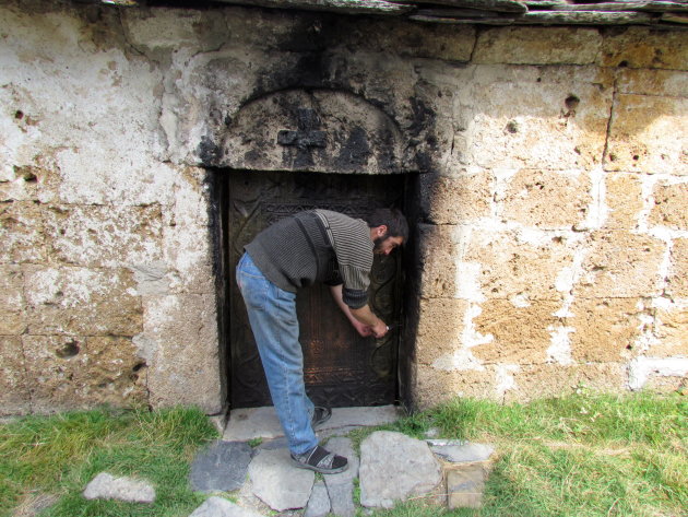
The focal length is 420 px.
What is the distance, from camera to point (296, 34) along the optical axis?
2.29m

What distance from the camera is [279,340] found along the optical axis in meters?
2.33

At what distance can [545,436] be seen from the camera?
2689mm

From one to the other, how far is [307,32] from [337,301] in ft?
5.25

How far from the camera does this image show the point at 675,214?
275cm

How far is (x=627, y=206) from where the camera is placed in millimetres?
2703

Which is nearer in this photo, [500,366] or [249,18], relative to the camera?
[249,18]

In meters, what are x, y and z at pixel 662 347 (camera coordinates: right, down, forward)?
(2.22, 0.62, 2.95)

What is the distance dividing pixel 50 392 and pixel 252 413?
1.25 meters

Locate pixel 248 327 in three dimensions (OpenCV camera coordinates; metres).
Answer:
(-0.66, 0.47, 2.92)

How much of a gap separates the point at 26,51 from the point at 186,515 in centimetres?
255

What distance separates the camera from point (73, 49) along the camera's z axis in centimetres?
226

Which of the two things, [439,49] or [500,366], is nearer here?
[439,49]

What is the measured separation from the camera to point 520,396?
296 centimetres

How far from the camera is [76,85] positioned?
90.0 inches

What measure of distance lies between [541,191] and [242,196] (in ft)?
6.16

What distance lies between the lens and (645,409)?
9.55 feet

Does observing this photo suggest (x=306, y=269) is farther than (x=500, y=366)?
No

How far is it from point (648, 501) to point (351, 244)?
6.94 feet

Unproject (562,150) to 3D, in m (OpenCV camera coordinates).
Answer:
(1.35, -0.67, 2.61)

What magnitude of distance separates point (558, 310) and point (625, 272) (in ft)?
1.63
